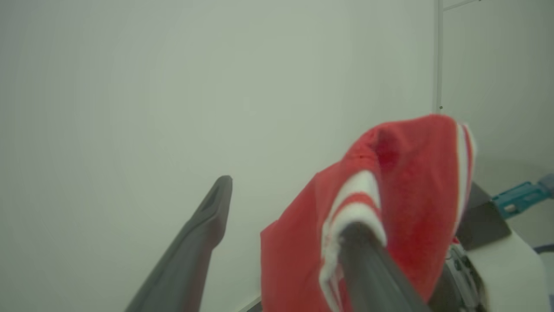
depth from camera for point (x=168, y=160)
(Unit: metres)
0.531
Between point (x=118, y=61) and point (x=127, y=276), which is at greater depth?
point (x=127, y=276)
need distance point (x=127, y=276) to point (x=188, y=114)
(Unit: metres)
0.436
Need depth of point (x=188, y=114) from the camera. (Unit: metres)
0.543
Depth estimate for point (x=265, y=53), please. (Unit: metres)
0.645
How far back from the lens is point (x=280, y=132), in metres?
0.739
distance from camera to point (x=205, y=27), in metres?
0.531
